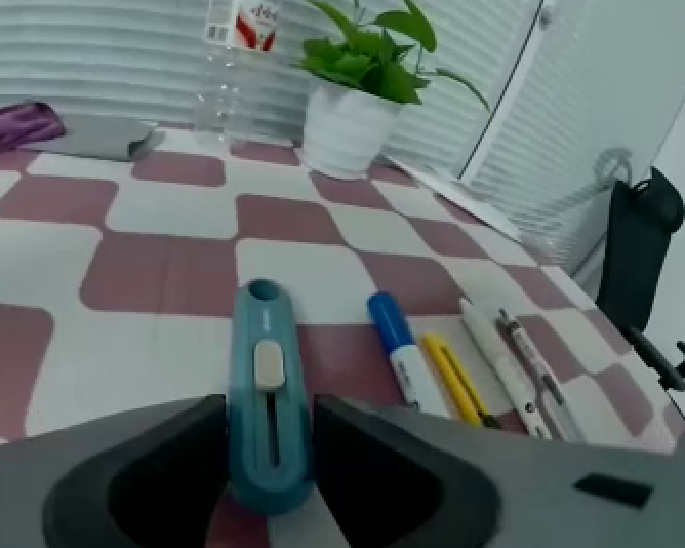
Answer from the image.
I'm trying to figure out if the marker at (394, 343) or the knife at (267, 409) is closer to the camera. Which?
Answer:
the knife
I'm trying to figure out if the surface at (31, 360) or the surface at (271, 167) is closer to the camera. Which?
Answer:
the surface at (31, 360)
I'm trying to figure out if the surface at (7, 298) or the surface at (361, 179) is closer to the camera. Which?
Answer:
the surface at (7, 298)
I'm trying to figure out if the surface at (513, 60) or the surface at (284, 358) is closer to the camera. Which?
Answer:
the surface at (284, 358)
